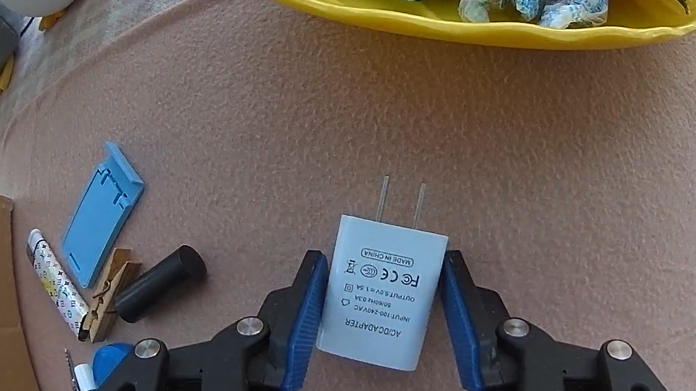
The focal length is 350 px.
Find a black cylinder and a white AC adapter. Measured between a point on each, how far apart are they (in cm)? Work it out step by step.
Black cylinder: at (160, 284), depth ≈ 12.0 cm
White AC adapter: at (381, 293), depth ≈ 10.5 cm
Offset across the image ≈ 9.2 cm
Depth offset = 12.0 - 10.5 = 1.5 cm
Distance = √(offset across the image² + depth offset²) = √(9.2² + 1.5²) = 9.3 cm
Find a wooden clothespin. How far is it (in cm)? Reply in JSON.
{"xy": [109, 295], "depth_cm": 12.4}
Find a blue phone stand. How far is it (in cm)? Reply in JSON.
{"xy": [103, 223], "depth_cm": 13.9}
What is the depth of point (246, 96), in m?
0.148
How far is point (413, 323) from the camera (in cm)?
10.2
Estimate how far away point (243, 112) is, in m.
0.147
